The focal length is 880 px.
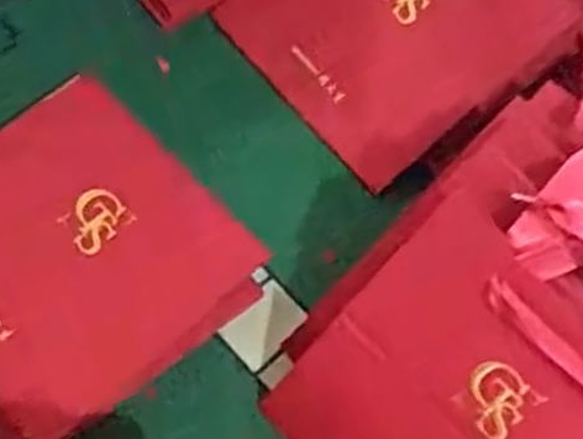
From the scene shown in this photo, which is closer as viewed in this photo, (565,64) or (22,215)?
(22,215)

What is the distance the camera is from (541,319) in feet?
1.190

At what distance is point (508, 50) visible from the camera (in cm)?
46.3

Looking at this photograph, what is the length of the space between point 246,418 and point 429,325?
113 millimetres

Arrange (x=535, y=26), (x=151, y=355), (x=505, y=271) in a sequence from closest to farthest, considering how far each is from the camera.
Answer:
(x=505, y=271), (x=151, y=355), (x=535, y=26)

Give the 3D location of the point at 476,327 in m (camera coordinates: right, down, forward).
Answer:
(0.076, 0.044, 0.370)

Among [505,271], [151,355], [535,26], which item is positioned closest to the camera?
[505,271]

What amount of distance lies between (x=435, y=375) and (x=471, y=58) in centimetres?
17.7

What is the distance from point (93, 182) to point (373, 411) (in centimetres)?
17.1

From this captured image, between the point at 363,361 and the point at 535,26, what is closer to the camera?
the point at 363,361

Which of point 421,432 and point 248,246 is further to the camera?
point 248,246

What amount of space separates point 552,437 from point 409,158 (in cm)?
16.3

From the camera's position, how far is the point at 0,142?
427 millimetres

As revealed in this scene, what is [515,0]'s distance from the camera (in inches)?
18.15

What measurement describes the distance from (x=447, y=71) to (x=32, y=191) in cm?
22.3

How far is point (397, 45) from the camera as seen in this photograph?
0.474 m

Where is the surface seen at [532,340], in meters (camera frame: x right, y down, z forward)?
(0.097, 0.048, 0.364)

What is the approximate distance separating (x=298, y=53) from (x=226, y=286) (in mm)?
135

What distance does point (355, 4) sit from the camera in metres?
0.472

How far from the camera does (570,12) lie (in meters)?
0.461

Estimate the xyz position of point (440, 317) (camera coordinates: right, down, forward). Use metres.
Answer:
(0.062, 0.040, 0.374)

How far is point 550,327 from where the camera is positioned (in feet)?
1.188

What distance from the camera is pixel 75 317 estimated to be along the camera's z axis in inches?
16.13
